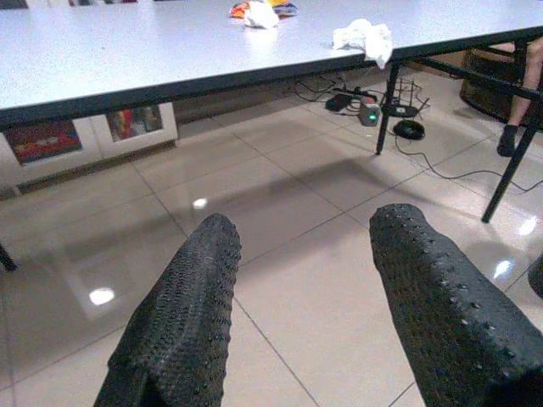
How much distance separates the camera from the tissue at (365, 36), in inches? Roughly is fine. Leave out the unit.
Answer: 20
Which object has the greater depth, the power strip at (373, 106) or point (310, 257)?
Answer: power strip at (373, 106)
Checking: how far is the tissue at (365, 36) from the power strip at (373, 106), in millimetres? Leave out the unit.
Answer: 1422
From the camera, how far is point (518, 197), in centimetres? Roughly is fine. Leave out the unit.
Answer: 135
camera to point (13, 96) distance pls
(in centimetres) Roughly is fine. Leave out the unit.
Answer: 36
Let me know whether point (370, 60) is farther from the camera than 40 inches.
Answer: nope
